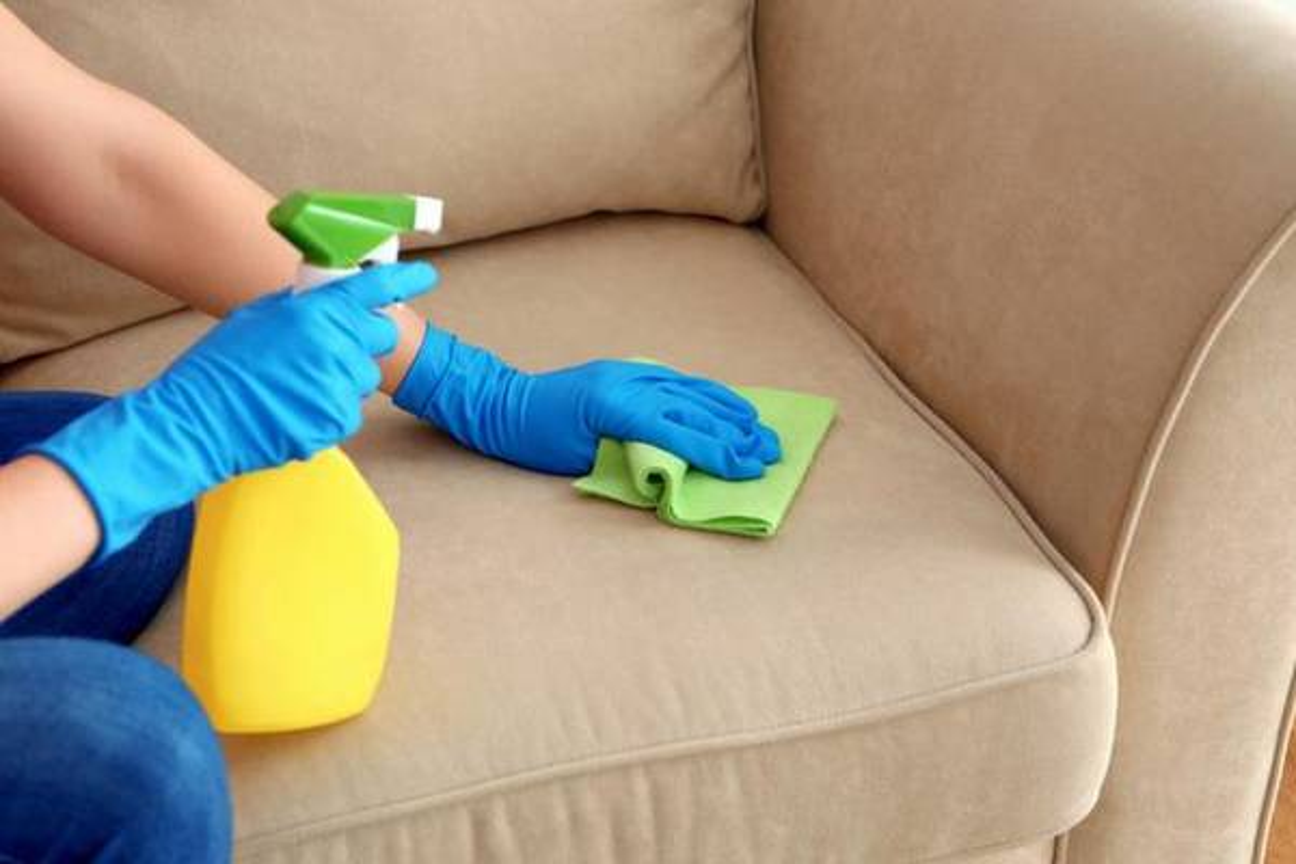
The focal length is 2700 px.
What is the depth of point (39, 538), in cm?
123.5
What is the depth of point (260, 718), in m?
1.33
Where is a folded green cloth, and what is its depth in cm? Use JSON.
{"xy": [709, 491], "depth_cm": 150.3}
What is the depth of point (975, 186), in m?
1.62
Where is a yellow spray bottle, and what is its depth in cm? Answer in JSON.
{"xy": [299, 534], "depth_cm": 133.8}
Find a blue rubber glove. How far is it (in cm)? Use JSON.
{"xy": [238, 398], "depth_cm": 130.1}
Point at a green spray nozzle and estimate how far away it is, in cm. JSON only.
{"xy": [351, 223], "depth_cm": 131.7}
